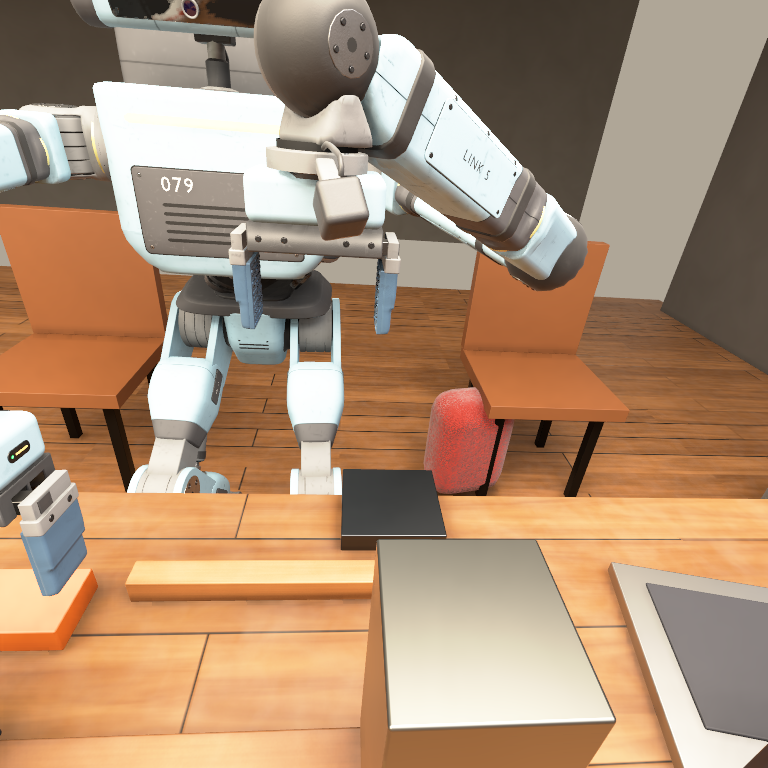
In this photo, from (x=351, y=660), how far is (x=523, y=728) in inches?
11.56

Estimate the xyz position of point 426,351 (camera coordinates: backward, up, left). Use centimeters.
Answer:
(-287.0, 20.7, -27.0)

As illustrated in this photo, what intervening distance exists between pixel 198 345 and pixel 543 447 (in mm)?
1545

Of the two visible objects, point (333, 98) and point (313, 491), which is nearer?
point (333, 98)

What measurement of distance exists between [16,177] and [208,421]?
0.611m

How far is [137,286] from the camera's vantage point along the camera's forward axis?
1.634 meters

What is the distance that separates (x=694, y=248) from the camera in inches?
141.23

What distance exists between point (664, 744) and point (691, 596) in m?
0.169

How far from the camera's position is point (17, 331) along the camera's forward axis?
2698 mm

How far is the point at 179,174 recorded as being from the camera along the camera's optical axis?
30.33 inches

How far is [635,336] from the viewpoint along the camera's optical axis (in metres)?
3.365

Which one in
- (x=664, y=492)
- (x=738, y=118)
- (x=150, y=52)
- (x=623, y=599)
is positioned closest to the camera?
(x=623, y=599)

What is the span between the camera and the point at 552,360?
5.966 feet

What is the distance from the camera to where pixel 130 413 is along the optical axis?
6.757 ft

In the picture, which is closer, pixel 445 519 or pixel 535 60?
pixel 445 519

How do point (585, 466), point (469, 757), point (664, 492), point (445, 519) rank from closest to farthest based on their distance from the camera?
point (469, 757) < point (445, 519) < point (585, 466) < point (664, 492)

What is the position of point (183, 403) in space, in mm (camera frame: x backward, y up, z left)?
(-1035, -45, 460)

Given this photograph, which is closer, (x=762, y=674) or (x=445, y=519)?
(x=762, y=674)

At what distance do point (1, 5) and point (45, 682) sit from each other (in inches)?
258.24

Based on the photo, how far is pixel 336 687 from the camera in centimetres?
41.9

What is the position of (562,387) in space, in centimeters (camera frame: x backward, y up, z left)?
(-162.4, -1.3, -64.2)

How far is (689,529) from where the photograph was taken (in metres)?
0.628

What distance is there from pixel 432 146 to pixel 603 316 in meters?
3.828
